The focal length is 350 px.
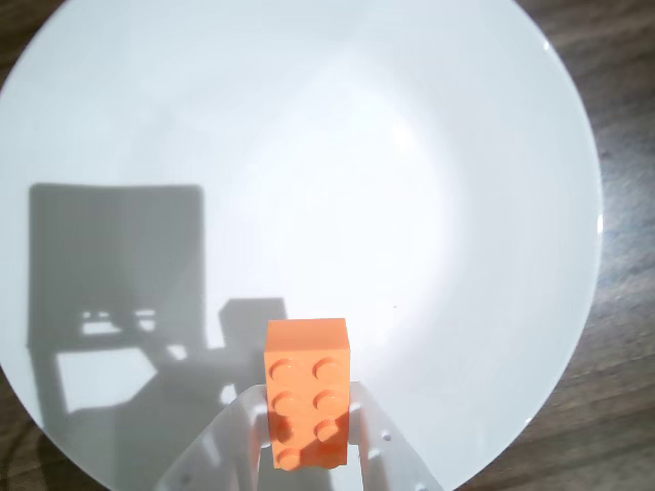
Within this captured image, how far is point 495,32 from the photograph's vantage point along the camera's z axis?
0.099m

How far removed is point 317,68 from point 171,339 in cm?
10.2

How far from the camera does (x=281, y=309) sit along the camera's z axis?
123mm

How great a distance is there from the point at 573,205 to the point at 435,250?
3.8cm

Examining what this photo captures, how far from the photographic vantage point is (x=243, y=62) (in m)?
0.114

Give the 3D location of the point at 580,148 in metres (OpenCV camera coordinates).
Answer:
(0.077, -0.033, 0.097)

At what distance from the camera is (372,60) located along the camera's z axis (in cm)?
11.1

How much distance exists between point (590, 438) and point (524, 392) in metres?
0.048

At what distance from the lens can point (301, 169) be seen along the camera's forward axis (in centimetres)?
12.0

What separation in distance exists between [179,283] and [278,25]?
0.088m

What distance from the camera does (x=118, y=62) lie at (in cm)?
10.8

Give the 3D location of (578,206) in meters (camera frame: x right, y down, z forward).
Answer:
(0.077, -0.017, 0.098)

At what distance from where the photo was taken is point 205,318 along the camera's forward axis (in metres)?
0.123

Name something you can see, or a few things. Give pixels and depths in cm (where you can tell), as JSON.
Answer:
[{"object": "large white plate", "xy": [307, 153], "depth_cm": 11.9}, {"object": "orange lego block", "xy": [307, 394]}]

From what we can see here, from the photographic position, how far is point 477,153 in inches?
4.29
